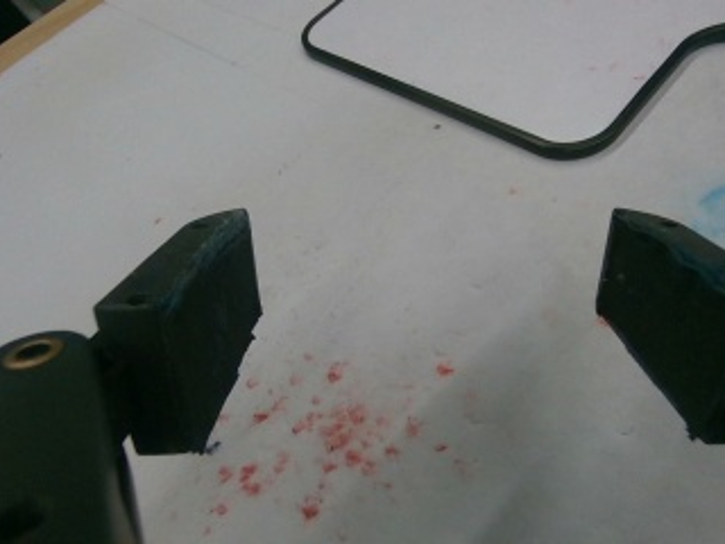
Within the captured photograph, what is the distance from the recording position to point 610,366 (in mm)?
124

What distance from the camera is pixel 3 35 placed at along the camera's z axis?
4.484ft

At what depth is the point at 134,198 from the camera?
219 millimetres

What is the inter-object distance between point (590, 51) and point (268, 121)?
0.14 metres

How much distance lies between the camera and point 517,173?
16.5 cm

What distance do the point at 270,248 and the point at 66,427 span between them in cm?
12.4

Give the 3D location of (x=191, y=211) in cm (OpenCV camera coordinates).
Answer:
(-6.8, -2.4, 20.4)

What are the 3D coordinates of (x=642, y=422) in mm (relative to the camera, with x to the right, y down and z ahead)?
(69, 37, 115)

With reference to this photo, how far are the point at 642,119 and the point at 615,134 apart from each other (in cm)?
1.3

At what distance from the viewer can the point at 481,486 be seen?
0.12 metres

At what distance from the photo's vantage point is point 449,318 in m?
0.14

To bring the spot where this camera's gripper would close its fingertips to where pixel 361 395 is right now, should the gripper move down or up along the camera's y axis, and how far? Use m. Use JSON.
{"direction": "down", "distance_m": 0.040}

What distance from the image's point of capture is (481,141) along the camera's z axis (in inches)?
6.96

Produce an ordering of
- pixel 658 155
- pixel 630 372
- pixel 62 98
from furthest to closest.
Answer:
pixel 62 98 → pixel 658 155 → pixel 630 372

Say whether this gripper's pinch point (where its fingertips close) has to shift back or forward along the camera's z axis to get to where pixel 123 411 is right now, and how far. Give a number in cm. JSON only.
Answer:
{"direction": "back", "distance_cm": 2.9}

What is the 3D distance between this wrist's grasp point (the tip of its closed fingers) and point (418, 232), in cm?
5.9

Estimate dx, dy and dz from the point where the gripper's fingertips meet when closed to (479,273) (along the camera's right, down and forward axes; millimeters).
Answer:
(22, 5, 43)

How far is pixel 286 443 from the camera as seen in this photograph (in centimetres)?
14.1

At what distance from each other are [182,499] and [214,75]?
0.20 metres

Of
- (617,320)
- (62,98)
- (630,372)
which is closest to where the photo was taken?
(617,320)

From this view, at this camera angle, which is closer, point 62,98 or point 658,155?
point 658,155

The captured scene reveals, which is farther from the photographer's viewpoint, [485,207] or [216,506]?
[485,207]

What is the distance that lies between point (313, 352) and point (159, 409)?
0.08 m

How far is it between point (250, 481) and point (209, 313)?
71mm

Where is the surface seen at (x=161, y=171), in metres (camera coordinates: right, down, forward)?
(-0.088, -0.044, 0.224)

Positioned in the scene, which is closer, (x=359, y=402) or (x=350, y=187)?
(x=359, y=402)

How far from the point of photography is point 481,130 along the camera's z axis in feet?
0.59
